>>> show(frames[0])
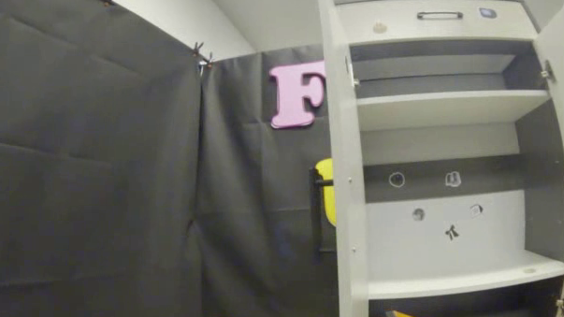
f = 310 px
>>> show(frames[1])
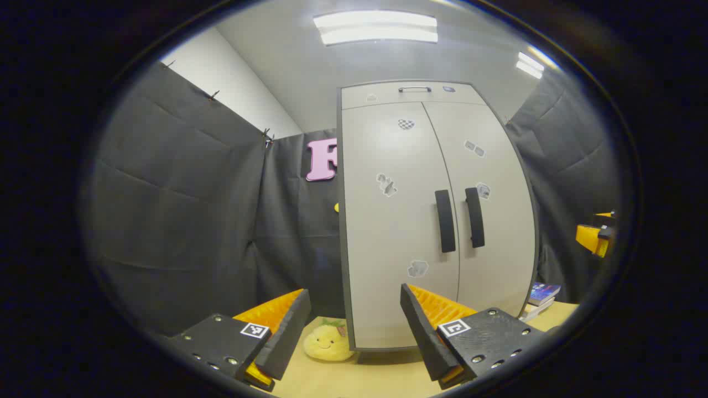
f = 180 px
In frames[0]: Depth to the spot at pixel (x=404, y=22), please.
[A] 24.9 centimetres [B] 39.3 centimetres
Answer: B
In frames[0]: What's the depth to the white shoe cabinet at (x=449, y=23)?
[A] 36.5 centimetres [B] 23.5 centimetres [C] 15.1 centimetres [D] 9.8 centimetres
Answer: A
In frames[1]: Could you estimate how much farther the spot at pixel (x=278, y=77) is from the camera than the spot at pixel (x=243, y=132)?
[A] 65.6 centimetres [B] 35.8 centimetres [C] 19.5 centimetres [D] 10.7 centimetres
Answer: A
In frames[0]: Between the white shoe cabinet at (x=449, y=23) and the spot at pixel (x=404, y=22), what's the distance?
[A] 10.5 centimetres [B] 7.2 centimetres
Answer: B
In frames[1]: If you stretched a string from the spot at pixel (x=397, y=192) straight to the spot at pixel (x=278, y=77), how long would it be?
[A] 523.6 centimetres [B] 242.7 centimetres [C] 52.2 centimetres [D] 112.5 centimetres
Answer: B
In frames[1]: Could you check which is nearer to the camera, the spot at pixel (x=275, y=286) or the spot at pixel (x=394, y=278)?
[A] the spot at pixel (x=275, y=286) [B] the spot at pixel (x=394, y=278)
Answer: B
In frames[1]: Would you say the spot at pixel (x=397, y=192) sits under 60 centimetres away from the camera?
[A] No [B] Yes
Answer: B
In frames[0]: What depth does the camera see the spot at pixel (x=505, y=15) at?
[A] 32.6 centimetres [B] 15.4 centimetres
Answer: A
